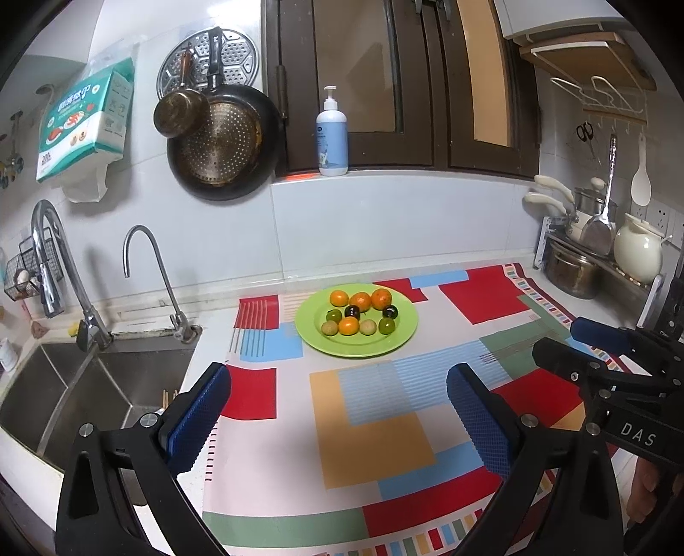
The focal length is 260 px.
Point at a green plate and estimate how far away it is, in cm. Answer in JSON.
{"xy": [310, 317], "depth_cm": 47.4}
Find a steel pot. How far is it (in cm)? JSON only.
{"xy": [561, 259], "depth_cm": 49.1}
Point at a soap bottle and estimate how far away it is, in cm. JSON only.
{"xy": [331, 122], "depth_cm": 41.5}
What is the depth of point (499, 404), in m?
0.072
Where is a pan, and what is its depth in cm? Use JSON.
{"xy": [229, 157], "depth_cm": 37.8}
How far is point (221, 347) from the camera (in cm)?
43.3
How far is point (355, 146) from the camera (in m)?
0.503
